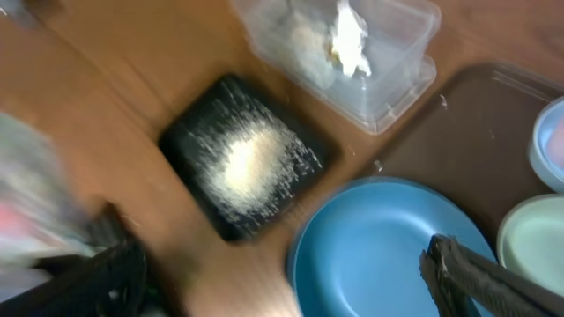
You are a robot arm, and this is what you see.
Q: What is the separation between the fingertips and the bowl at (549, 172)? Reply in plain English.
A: Straight-line range from the fingertips to the bowl at (549, 172): 334 millimetres.
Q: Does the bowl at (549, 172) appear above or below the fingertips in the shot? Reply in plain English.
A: The bowl at (549, 172) appears above the fingertips in the shot.
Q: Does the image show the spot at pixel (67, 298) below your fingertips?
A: Yes.
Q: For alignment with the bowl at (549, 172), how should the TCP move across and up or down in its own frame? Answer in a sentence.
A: The sideways and vertical offset from the gripper's axis to the bowl at (549, 172) is 271 millimetres to the right and 61 millimetres down.
